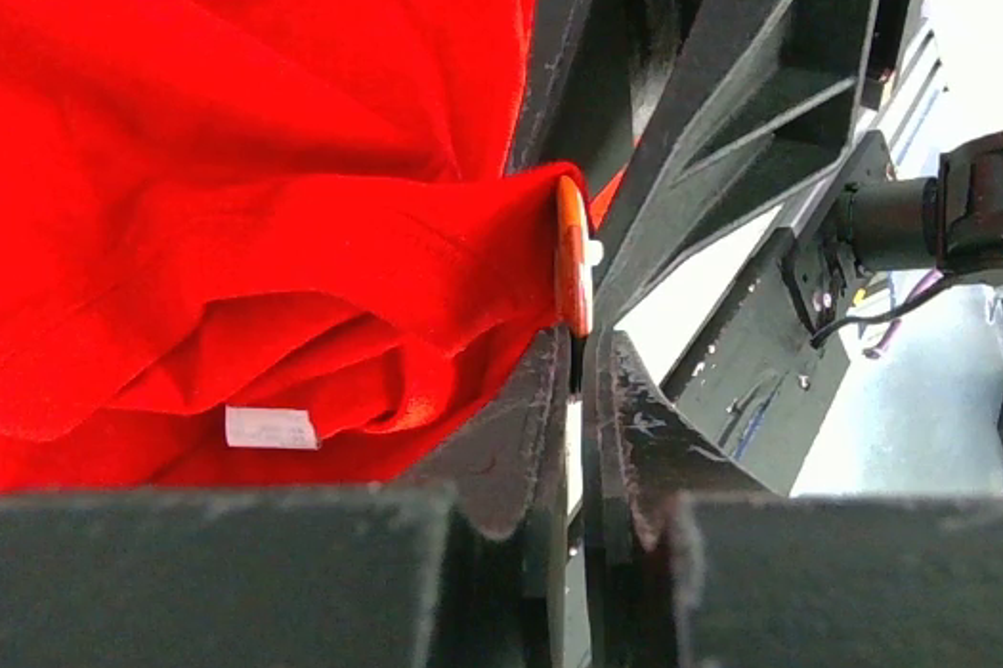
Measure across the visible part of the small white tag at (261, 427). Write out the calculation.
True span ≈ 2.3 cm
Edges: (225, 426), (313, 430)
Apparent span = sqrt((313 - 225)^2 + (430 - 426)^2) = 88 px
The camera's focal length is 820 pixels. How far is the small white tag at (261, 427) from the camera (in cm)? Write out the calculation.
Distance from the camera = focal length * true span / apparent span = 820 * 2.3 / 88 = 21.4 cm
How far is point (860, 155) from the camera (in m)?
0.614
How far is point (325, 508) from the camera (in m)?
0.032
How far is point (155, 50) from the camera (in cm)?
17.7
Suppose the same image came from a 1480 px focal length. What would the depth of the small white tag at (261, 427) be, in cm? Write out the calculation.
Distance from the camera = focal length * true span / apparent span = 1480 * 2.3 / 88 = 38.7 cm
